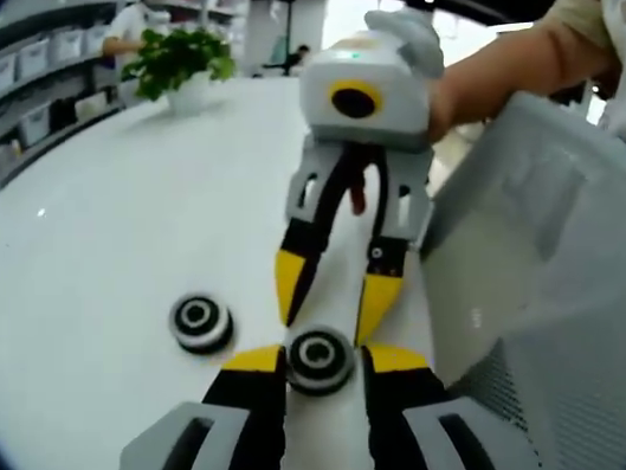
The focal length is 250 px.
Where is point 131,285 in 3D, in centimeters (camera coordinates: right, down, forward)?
(-15.7, 4.5, 17.4)

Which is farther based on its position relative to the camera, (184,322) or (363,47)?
(184,322)

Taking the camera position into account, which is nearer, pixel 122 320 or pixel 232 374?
pixel 232 374

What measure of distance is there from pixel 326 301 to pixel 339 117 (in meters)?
0.127

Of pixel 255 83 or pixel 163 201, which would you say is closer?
pixel 163 201

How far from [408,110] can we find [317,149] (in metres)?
0.071

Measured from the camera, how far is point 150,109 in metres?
0.756

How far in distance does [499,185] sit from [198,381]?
0.292 m

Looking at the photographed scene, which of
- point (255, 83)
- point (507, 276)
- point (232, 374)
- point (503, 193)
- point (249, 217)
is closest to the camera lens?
point (232, 374)

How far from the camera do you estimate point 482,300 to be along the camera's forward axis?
0.579 feet

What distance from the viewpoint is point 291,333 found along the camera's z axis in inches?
6.34

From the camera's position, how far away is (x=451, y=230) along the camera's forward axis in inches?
9.36

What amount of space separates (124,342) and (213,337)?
3.19 inches

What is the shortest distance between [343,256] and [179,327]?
14.6cm

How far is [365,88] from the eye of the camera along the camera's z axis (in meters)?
0.106

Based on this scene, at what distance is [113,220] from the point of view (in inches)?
9.32

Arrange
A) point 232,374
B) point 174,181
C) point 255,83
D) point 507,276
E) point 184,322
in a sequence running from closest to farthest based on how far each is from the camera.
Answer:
point 232,374 < point 184,322 < point 507,276 < point 174,181 < point 255,83

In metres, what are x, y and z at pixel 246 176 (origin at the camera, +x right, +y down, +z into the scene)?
(-0.089, -0.077, 0.323)

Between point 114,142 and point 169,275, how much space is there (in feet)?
1.797

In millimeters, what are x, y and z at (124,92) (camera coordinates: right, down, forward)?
(-983, -722, 873)

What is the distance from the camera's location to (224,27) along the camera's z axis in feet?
8.764

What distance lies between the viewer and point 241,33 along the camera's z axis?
309.5cm

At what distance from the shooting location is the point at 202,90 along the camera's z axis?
24.54 inches
